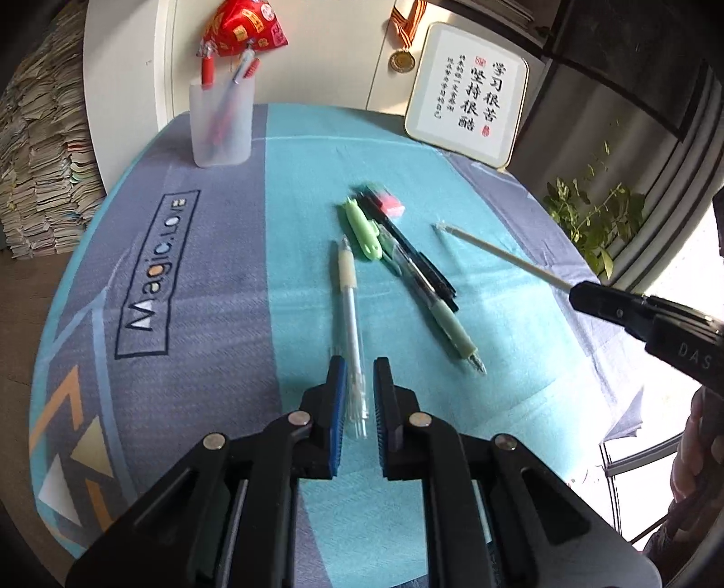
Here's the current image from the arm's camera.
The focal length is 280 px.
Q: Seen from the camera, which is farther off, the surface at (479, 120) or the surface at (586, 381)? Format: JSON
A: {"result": "surface at (479, 120)"}
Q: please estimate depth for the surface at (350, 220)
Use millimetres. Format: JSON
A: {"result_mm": 213}
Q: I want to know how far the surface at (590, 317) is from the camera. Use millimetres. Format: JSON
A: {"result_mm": 226}
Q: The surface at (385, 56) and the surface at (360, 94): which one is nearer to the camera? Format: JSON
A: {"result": "surface at (385, 56)"}
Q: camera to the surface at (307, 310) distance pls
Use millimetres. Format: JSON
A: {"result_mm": 161}
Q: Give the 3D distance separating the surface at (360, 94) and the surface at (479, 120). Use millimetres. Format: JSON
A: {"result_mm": 375}
